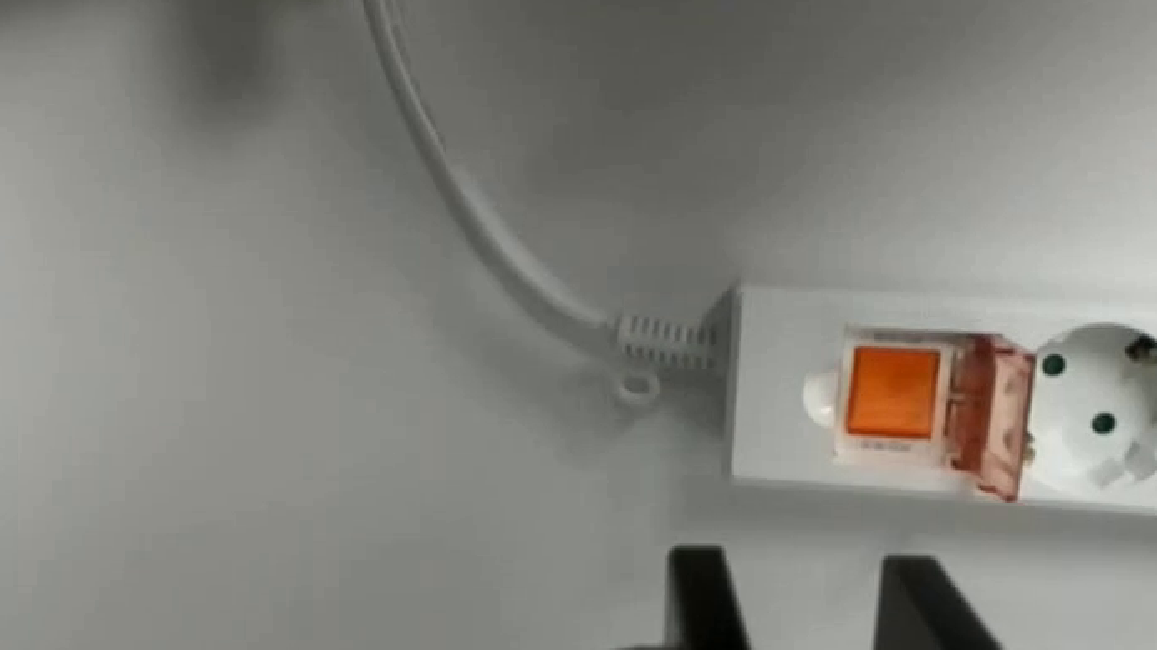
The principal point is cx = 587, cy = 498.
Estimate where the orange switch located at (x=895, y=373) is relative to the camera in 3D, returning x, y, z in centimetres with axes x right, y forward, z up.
(7.4, 29.8, 3.1)
